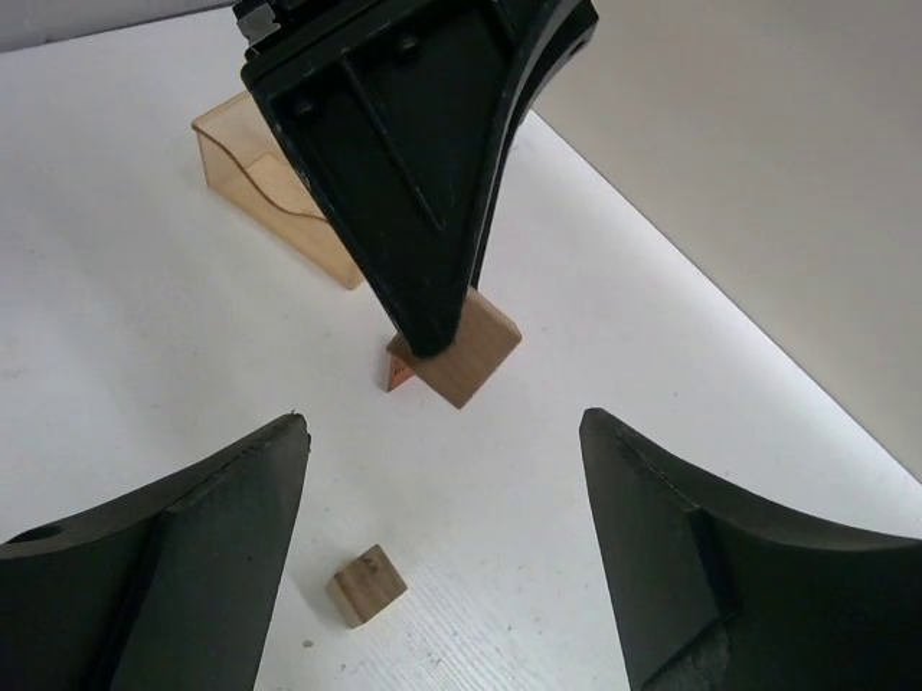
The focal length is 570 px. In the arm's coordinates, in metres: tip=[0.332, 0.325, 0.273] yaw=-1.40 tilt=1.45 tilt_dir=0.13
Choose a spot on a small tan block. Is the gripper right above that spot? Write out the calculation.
Small tan block: pixel (366, 583)
Going straight down, the gripper lands at: (356, 572)
Gap right in the picture ~ 0.006 m
Gap up in the picture ~ -0.006 m
Picture right, in the arm's axes = (cos(yaw), sin(yaw)) = (cos(-1.40), sin(-1.40)) = (0.170, -0.985)
Picture up, in the arm's axes = (-sin(yaw), cos(yaw)) = (0.985, 0.170)
Move = gap right * picture right + gap up * picture up = 0.006 * (0.170, -0.985) + (-0.006) * (0.985, 0.170) = (-0.005, -0.007) m
Goal = tip + move = (0.332, 0.325) + (-0.005, -0.007) = (0.327, 0.318) m
Length of the move = sqrt((-0.005)**2 + (-0.007)**2) = 0.009 m
Lined up (within 0.02 m)? 0.009 < 0.02, so yes
